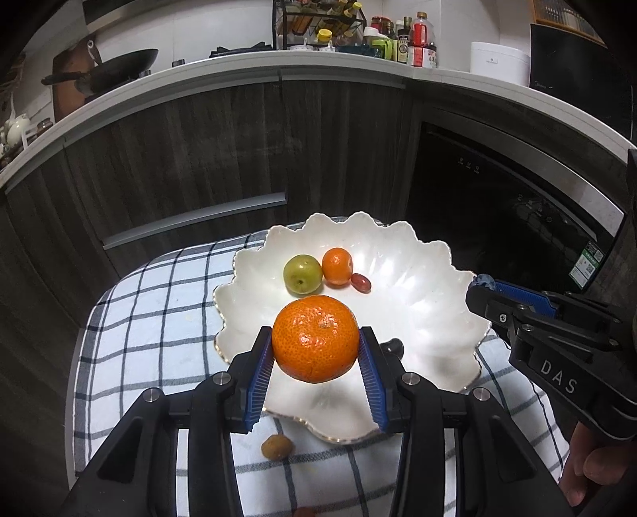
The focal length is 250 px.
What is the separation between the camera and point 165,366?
0.229 m

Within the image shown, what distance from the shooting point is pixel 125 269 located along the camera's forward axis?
600 millimetres

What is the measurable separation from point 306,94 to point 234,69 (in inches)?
7.22

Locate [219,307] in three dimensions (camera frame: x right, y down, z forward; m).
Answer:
(-0.094, 0.035, 0.223)

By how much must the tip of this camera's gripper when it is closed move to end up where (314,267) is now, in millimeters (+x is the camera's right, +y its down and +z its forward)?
(-1, -38, 157)

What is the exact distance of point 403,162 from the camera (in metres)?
0.688

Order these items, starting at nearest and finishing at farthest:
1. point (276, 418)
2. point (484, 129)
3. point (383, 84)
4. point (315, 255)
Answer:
1. point (276, 418)
2. point (315, 255)
3. point (484, 129)
4. point (383, 84)

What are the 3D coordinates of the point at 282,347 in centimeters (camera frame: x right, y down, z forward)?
(-1.4, 3.4, 10.3)

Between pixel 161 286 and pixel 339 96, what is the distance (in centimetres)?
57.5

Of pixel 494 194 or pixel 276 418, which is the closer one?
pixel 276 418

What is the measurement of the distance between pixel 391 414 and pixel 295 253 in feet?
0.904

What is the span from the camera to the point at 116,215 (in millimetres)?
490

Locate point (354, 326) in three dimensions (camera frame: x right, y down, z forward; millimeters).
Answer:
(19, 26, 113)

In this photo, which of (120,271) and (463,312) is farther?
(120,271)

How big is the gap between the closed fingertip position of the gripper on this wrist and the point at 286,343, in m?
0.031

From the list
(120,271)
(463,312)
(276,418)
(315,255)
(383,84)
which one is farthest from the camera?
(120,271)

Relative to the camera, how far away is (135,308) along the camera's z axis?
11.21 inches

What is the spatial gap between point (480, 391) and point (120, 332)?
0.382 m

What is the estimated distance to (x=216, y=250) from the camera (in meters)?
0.383

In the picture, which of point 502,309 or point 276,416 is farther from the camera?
point 276,416

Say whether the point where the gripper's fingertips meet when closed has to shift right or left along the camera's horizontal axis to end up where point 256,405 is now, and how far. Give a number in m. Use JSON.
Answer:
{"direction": "left", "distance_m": 0.020}

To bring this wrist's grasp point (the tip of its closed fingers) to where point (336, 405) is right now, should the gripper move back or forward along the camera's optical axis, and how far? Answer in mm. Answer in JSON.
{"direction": "forward", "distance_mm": 71}

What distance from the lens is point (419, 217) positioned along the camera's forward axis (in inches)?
28.58

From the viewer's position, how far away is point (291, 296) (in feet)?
1.002

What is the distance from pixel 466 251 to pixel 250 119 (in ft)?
2.094

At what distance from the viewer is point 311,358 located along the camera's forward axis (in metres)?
0.098

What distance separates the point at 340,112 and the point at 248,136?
24.1 cm
